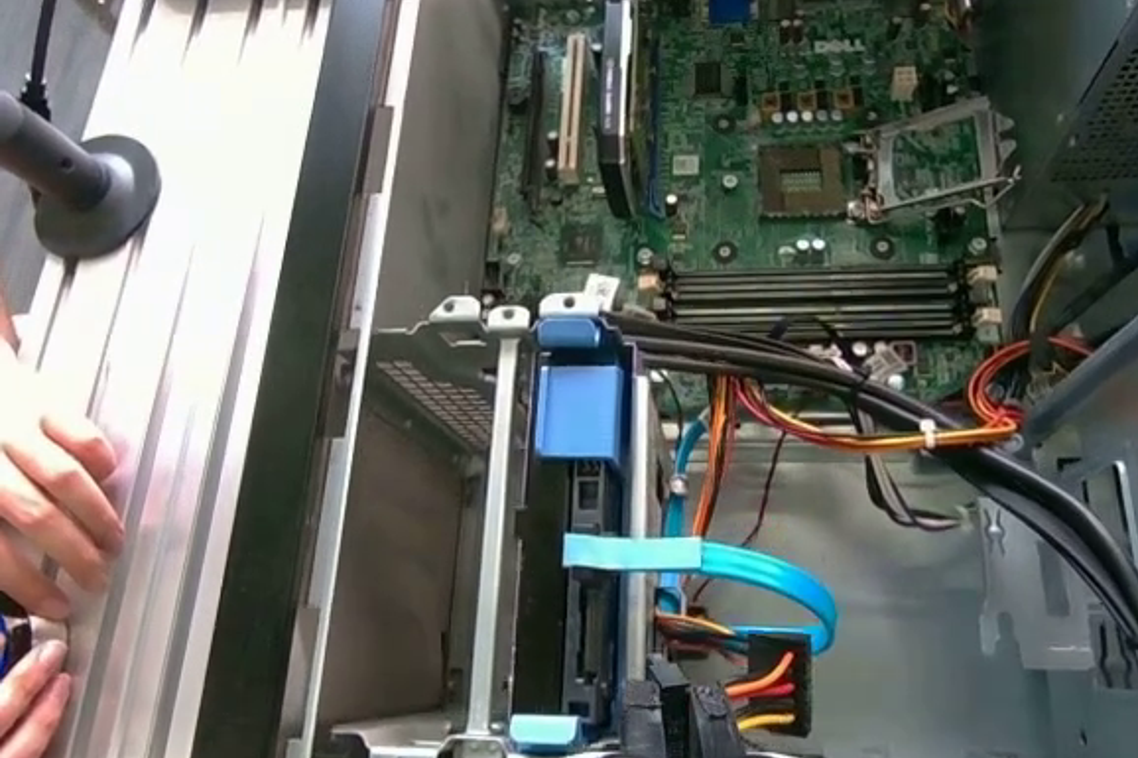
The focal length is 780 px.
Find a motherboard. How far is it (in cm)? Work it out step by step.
Pixel: (802, 150)
Edges: (502, 126), (991, 197)
Apparent span = √((991 − 502)² + (197 − 126)²) = 494 px
Real span ≈ 25.1 cm
Distance from the camera = focal length × real span ÷ apparent span = 780 × 25.1 ÷ 494 = 39.6 cm
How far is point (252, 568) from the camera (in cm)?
19.6
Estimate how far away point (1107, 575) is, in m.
0.214
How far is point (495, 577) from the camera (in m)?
0.207
